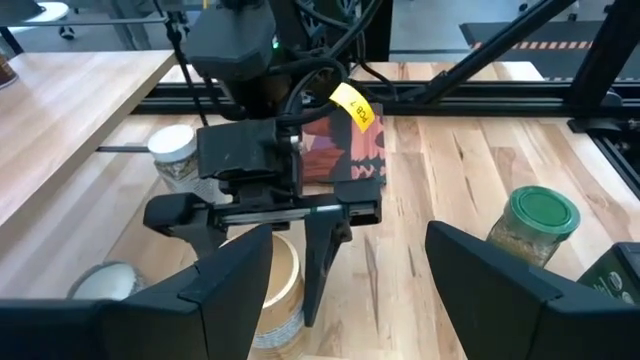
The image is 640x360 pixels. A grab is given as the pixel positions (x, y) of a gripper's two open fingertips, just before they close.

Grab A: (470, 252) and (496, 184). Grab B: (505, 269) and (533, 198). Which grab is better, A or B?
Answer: B

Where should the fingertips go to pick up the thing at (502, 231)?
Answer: [[485, 210], [575, 258]]

